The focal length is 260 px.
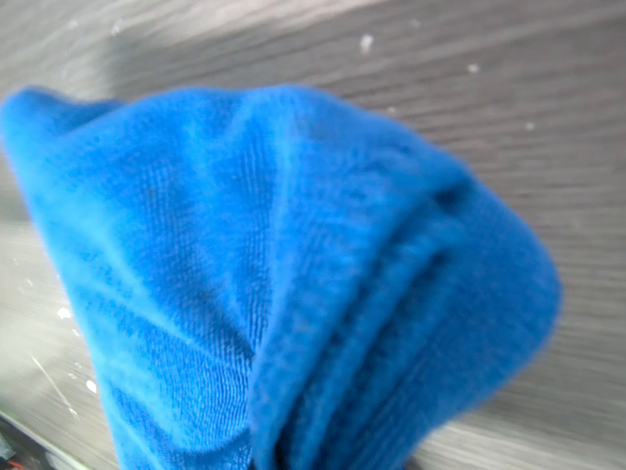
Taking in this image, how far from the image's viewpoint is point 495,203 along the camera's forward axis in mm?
65

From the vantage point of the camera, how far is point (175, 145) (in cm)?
6.8

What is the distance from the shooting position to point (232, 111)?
0.069 m

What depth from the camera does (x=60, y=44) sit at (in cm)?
10.5

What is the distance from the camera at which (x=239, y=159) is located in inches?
2.63

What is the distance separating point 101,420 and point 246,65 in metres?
0.277

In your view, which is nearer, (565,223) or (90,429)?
(565,223)

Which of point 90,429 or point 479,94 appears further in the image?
point 90,429

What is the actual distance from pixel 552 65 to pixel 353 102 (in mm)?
42

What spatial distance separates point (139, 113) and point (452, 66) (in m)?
0.077

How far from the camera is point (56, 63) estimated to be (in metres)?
0.109

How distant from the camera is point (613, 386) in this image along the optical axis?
6.7cm

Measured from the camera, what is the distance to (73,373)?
206mm

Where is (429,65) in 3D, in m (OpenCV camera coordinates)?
(0.027, -0.037, 0.062)

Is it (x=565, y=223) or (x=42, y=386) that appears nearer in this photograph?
(x=565, y=223)

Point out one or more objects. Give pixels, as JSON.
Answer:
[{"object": "bunched towel", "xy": [277, 264]}]

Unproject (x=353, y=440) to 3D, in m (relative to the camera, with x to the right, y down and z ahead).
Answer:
(0.010, 0.049, 0.067)

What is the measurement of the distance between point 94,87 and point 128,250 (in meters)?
0.079
